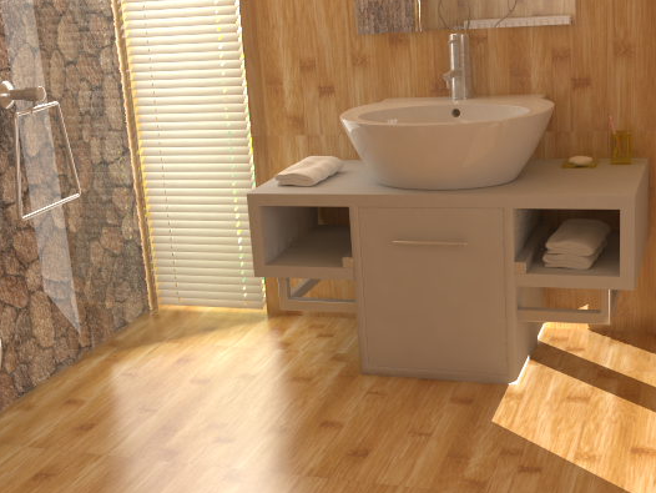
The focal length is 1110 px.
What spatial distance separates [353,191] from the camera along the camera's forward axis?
3286 millimetres

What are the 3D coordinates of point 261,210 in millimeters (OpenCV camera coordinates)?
(-205, -110, 3383)

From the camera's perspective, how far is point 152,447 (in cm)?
300

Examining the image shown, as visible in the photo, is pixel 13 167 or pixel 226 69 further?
pixel 226 69

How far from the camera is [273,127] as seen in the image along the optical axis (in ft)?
12.5

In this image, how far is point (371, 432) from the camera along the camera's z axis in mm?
3002

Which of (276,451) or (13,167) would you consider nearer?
(276,451)

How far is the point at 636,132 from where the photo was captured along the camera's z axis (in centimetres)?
342

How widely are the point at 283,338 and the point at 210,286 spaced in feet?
1.51

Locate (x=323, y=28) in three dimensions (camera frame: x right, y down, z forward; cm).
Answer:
(-2, -72, 366)

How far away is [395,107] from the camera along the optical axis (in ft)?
11.4

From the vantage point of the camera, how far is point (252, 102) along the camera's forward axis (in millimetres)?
3822

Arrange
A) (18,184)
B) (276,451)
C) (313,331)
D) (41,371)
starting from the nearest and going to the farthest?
1. (276,451)
2. (18,184)
3. (41,371)
4. (313,331)

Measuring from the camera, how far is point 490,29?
11.4 ft

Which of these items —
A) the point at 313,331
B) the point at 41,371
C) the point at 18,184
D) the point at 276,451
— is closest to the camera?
the point at 276,451

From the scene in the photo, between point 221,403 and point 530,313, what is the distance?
3.09 ft

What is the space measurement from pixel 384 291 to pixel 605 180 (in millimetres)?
711

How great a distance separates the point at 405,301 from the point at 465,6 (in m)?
0.95

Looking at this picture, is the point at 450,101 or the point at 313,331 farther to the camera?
the point at 313,331

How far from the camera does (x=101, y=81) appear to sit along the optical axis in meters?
3.77

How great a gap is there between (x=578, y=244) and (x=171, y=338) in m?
1.47

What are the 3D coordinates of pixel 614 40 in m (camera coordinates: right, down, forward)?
(0.86, -0.62, 3.37)

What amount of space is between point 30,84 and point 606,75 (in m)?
1.76
